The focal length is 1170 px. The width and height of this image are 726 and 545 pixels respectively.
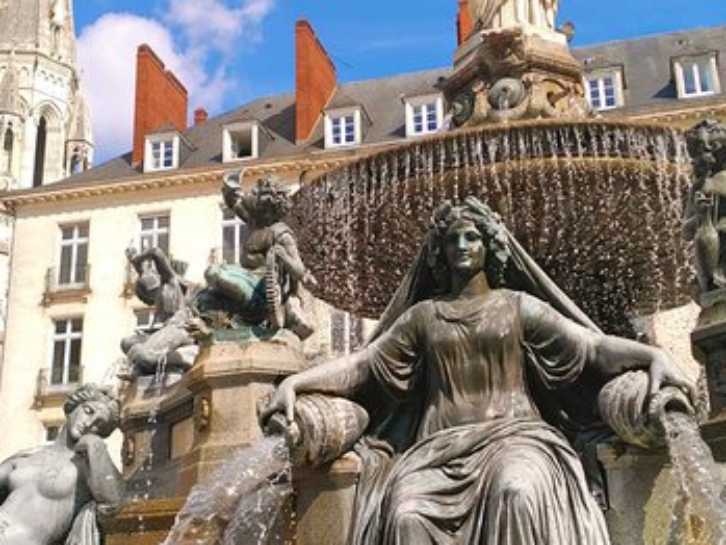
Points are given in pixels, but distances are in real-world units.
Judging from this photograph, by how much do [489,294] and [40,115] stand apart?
241ft

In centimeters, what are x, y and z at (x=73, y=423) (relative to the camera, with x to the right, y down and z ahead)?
(-190, 99, 767)

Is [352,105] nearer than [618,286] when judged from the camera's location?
No

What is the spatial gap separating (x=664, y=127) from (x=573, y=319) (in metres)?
4.41

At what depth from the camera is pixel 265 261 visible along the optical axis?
8.91 metres

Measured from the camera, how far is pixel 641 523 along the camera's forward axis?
5.67m

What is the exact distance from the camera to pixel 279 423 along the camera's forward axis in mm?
5872

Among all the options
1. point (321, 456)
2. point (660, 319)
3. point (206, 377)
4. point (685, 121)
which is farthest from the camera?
point (685, 121)

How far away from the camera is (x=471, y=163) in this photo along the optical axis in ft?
32.6

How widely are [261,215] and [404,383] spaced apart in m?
3.33

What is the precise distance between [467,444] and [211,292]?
3543 millimetres

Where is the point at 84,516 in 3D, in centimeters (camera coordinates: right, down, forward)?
(-173, 152, 728)

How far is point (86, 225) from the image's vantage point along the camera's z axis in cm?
4224

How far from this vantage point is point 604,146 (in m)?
9.85

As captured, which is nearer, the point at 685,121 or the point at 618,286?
the point at 618,286

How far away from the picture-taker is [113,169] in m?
43.5

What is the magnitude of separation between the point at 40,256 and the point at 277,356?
117ft

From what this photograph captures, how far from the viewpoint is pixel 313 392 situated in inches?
240

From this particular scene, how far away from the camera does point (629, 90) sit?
40284 millimetres

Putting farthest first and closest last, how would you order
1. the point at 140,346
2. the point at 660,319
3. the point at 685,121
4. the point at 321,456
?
the point at 685,121 > the point at 660,319 > the point at 140,346 > the point at 321,456

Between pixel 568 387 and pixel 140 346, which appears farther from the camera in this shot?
pixel 140 346

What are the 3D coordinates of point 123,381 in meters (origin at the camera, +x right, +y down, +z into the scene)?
(-2.17, 0.99, 10.62)

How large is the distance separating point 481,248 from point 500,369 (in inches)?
25.1
